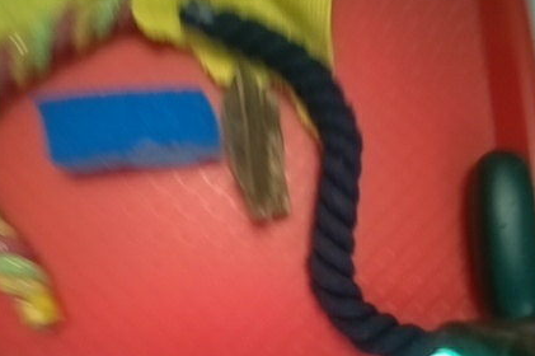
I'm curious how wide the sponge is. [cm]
3.0 cm.
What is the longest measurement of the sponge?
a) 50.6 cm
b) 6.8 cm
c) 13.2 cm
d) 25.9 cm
b
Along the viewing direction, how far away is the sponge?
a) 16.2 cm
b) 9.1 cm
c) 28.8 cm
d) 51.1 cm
a
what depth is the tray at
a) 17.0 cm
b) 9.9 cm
a
